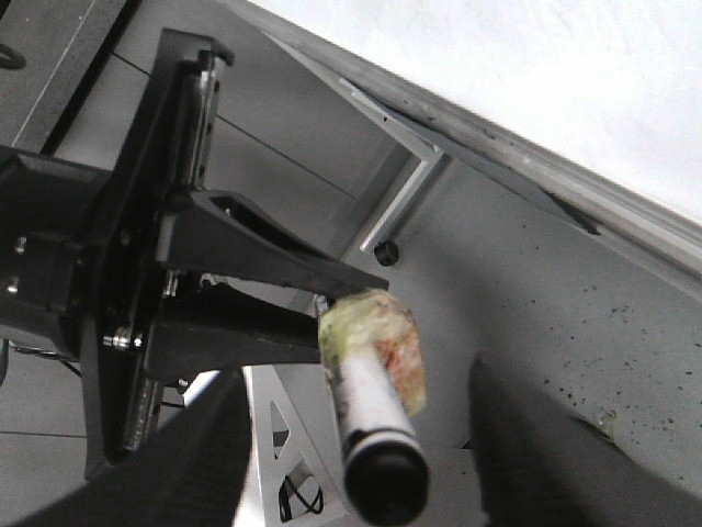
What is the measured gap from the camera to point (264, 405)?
1.724 feet

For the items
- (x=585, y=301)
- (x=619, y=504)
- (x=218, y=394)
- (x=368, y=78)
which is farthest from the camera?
(x=585, y=301)

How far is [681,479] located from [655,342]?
22.5 cm

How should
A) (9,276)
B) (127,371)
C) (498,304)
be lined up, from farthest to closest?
(498,304) > (127,371) > (9,276)

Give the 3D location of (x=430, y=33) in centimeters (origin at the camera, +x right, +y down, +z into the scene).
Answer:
(4.0, -11.7, 28.9)

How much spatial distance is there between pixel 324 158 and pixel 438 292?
41.6 centimetres

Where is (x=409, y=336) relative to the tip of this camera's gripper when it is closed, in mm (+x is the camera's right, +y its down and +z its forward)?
(15, -8, 34)

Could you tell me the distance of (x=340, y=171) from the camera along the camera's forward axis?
129.5 centimetres

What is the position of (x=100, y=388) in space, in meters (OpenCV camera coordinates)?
(-0.084, 0.045, 0.179)

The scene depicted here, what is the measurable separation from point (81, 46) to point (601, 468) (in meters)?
0.947

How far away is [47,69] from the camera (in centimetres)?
82.1

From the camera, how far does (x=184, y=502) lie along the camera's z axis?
0.237 ft

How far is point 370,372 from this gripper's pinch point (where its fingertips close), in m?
0.011

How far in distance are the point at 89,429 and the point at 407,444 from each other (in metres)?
0.134

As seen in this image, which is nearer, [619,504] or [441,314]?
[619,504]

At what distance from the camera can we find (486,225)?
125.6 cm

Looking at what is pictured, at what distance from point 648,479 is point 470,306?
3.861 feet

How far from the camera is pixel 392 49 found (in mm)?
327

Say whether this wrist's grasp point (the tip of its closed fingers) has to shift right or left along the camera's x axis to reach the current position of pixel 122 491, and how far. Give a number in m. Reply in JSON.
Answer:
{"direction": "left", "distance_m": 0.030}

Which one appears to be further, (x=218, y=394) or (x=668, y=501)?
(x=218, y=394)

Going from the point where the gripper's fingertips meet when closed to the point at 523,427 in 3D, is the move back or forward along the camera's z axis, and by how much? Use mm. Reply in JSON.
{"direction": "back", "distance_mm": 36}

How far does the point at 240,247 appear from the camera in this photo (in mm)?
170

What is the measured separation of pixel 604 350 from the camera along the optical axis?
1.010 m

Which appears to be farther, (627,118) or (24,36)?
(24,36)

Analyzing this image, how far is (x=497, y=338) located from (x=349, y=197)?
19.52 inches

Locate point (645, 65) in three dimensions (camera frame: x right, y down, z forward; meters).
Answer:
(0.103, -0.066, 0.192)

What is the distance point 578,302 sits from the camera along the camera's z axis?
1070 millimetres
